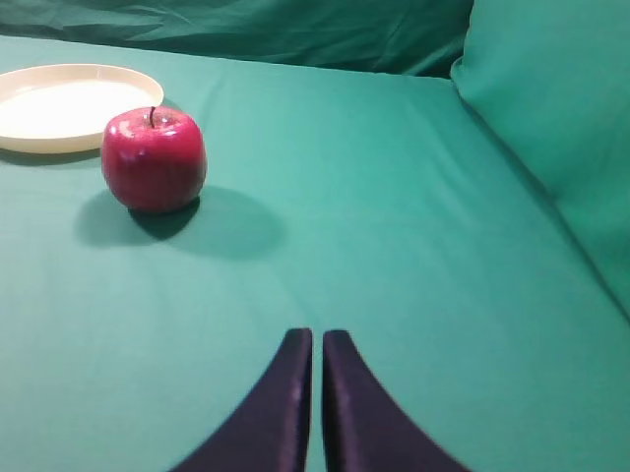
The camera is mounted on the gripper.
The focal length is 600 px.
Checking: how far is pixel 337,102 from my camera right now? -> 60.4 centimeters
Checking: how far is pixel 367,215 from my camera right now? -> 42.9 centimeters
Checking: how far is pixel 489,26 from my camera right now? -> 58.7 centimeters
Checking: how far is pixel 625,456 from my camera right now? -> 28.5 centimeters
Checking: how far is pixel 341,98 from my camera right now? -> 61.6 centimeters
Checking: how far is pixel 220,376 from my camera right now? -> 29.3 centimeters
